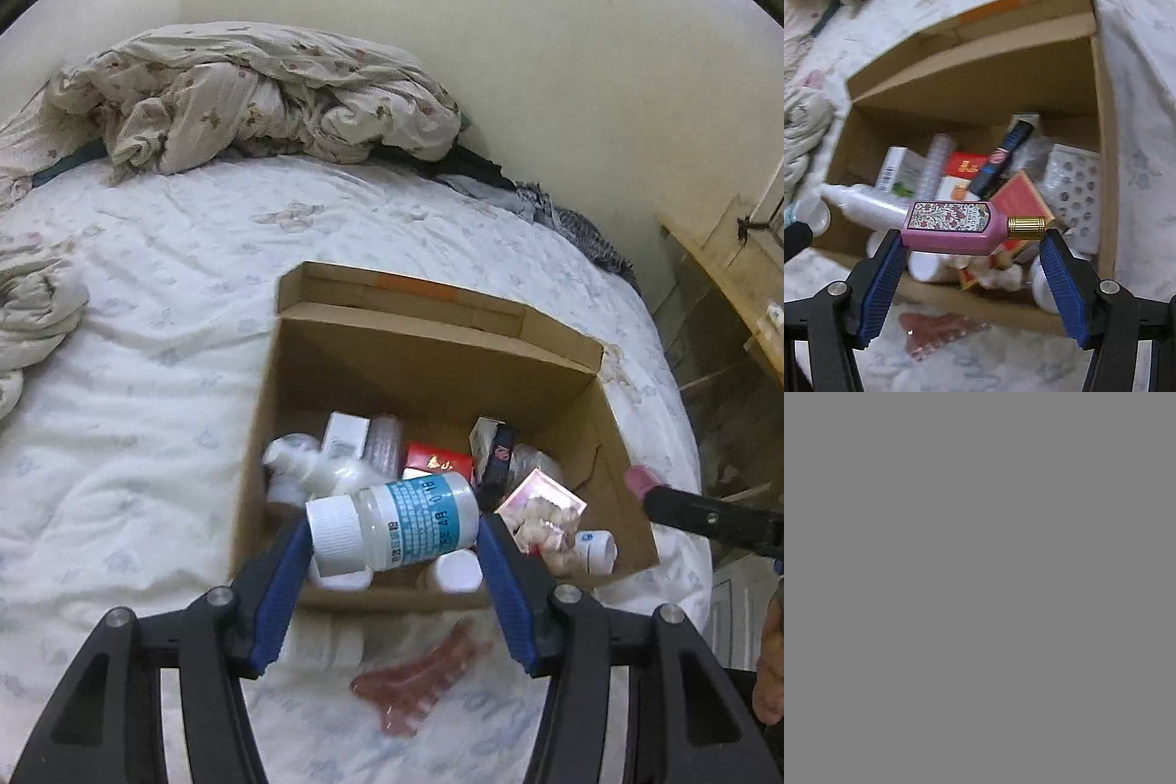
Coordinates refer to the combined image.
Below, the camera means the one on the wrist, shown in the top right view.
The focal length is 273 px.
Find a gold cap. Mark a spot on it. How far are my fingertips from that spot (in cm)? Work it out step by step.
Where the fingertips would meet: at (973, 237), depth: about 12.9 cm
Gold cap: at (1026, 228), depth: about 11.5 cm
Forward = object depth - fingertip depth = 11.5 - 12.9 = -1.4 cm
Right of the fingertips: about 2.3 cm
Down from the fingertips: about -0.8 cm
Straight-line distance = sqrt(forward^2 + right^2 + down^2) = sqrt((-1.4)^2 + 2.3^2 + (-0.8)^2) = 2.8 cm
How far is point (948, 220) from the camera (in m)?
0.116
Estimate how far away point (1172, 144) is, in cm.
18.0
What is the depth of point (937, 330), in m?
0.235
